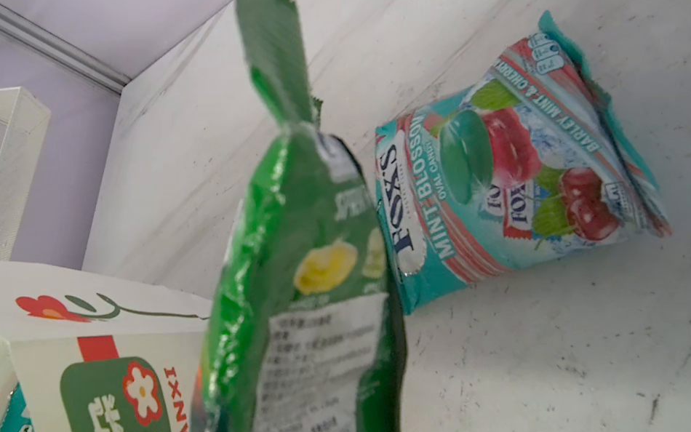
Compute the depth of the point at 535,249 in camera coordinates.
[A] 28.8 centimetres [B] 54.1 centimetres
A
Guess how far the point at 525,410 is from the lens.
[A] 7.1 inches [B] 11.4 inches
B
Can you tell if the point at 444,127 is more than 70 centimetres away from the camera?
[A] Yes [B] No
B
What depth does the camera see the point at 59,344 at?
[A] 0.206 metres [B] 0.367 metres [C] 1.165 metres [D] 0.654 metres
A
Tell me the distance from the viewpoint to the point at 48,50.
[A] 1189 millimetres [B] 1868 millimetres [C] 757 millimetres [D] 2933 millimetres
C
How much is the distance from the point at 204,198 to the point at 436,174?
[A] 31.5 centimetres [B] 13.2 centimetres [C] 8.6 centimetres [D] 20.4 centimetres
A
